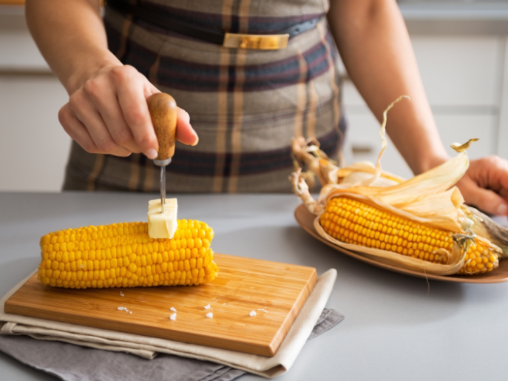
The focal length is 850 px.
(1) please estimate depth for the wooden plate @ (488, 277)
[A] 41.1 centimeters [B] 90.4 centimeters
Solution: B
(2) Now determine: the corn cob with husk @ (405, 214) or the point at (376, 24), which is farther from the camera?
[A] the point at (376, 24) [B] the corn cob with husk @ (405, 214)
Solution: A
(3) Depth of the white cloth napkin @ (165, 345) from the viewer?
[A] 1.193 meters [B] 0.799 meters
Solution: B
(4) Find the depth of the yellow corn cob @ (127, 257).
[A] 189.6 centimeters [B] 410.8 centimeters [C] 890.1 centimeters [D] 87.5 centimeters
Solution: D
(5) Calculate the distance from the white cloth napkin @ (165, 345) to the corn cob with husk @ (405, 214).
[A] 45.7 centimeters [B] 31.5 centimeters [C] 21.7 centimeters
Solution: B
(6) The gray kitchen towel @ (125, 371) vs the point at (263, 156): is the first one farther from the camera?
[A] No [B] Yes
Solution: A
